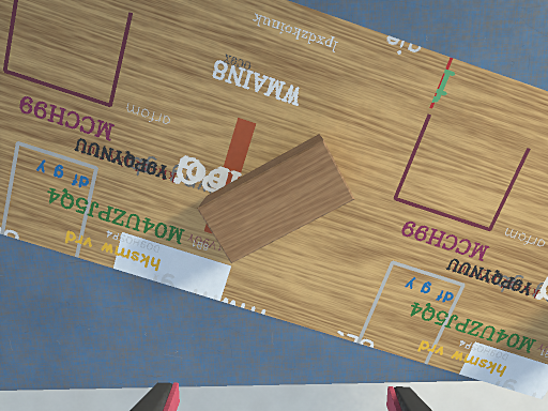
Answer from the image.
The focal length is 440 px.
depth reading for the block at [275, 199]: 32cm.
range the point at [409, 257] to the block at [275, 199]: 14cm.
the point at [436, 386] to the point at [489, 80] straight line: 108cm.
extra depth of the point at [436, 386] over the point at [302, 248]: 82cm.
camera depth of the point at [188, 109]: 35cm.
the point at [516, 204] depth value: 36cm.
